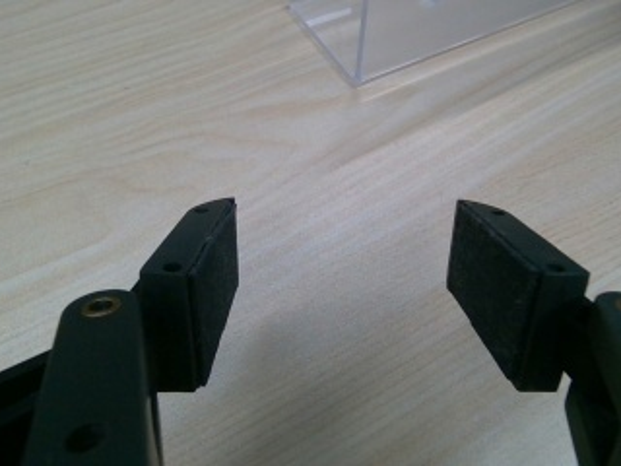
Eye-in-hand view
farther target (point column 352, row 142, point column 78, row 315): point column 352, row 142
farther target (point column 517, row 257, point column 517, row 206): point column 517, row 206
farther target (point column 257, row 216, point column 433, row 379): point column 257, row 216
